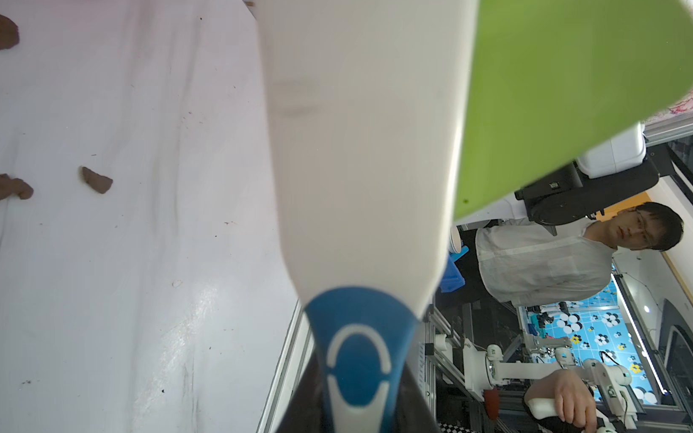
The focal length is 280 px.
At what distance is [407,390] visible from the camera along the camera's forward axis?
64 millimetres

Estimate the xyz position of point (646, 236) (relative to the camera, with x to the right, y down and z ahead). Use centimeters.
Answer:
(122.1, 7.4, 111.7)

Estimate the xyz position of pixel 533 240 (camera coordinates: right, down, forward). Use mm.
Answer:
(931, 109, 1392)

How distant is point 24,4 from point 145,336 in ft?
1.03

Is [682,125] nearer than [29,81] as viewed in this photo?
No

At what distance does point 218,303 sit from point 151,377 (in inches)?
3.51

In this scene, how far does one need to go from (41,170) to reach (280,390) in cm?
34.8

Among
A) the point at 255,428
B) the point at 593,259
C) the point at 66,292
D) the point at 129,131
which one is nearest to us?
the point at 66,292

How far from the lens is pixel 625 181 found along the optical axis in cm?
28.6

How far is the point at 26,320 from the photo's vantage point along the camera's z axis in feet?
0.77

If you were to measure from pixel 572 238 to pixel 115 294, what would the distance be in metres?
1.64

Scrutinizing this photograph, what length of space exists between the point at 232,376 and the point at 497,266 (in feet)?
4.71

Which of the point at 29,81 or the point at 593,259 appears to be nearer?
the point at 29,81

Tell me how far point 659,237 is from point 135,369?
165.5 cm

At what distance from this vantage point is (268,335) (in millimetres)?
411

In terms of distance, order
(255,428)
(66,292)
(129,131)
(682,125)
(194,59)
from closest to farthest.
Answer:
(66,292) < (129,131) < (255,428) < (194,59) < (682,125)

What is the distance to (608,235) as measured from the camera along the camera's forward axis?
4.003 ft

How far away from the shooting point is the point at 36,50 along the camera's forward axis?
26.6 cm

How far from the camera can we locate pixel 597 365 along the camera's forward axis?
0.76 m

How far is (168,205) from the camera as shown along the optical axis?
336 mm

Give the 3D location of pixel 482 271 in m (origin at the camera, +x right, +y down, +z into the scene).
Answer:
(0.725, 0.270, 1.505)

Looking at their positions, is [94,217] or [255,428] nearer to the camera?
[94,217]

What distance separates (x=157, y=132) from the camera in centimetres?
34.1
